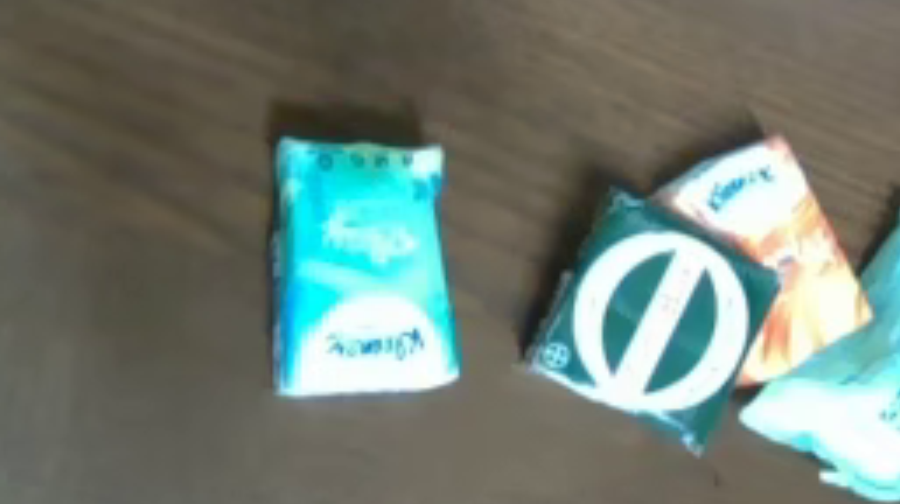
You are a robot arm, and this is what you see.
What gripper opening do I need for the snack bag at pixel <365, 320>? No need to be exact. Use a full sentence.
Edge to edge, the snack bag at pixel <365, 320> spans 5 cm.
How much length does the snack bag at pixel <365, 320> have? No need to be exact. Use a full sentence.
In real life, the snack bag at pixel <365, 320> is about 7 cm long.
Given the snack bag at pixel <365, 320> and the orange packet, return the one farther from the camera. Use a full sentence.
As for the snack bag at pixel <365, 320> and the orange packet, the farther away is the orange packet.
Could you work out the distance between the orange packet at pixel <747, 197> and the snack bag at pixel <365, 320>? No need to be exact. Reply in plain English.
Straight-line distance, the orange packet at pixel <747, 197> to the snack bag at pixel <365, 320>: 14 cm.
